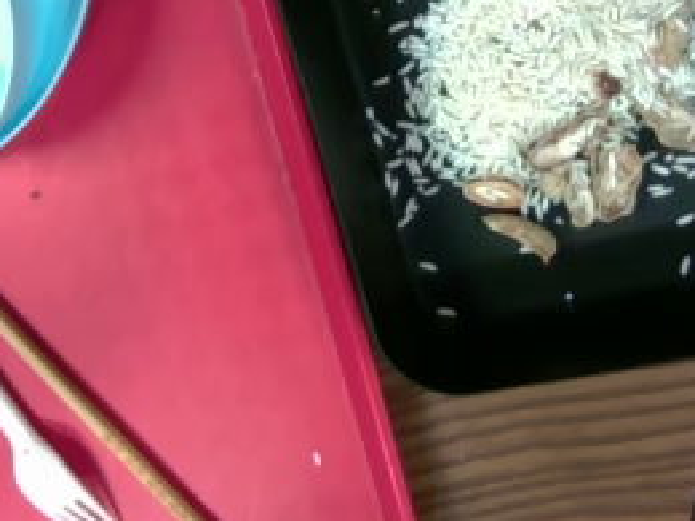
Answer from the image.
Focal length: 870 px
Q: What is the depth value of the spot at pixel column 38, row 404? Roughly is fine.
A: 14 in.
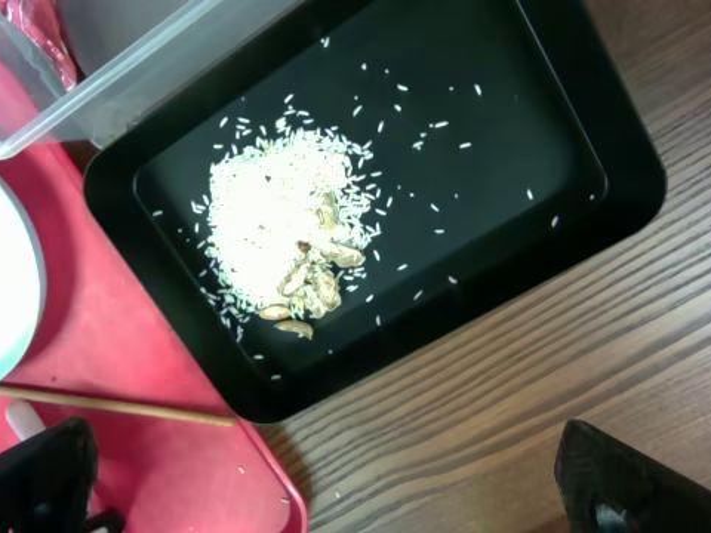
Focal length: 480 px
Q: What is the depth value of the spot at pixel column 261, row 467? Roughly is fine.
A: 13 in.
